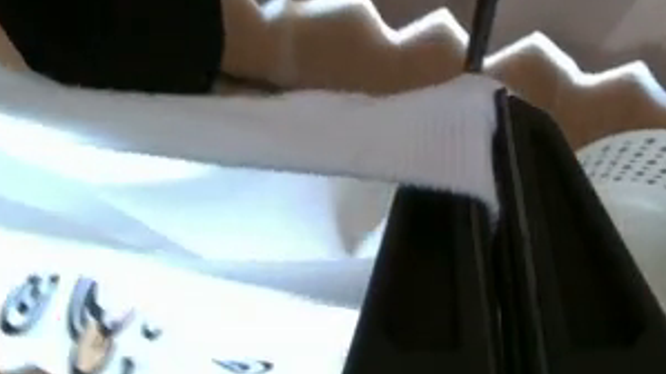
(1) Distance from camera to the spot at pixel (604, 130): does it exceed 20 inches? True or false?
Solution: True
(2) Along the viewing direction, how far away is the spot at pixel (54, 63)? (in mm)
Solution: ~581 millimetres
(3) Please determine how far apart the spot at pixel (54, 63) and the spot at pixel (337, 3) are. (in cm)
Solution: ~98.2 centimetres
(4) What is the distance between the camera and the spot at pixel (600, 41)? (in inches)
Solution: ~49.3 inches
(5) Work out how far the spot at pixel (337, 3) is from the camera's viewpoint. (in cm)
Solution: ~149.3 centimetres
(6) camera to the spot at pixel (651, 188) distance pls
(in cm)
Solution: ~126.8 centimetres
